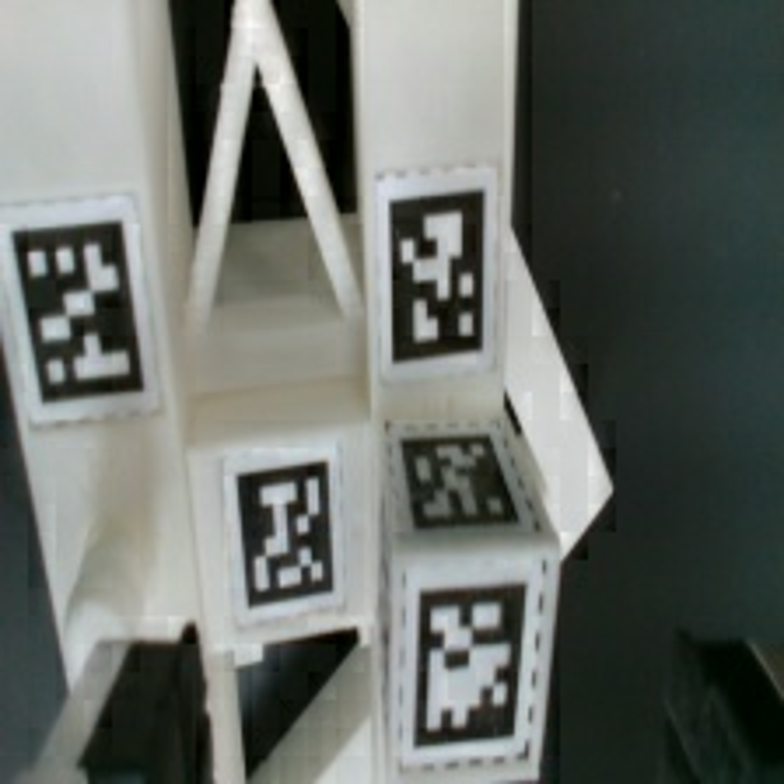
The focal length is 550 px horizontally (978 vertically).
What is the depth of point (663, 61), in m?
0.212
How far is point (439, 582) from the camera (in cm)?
9.7
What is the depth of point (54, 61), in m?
0.096
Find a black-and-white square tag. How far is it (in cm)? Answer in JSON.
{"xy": [78, 316], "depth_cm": 10.6}
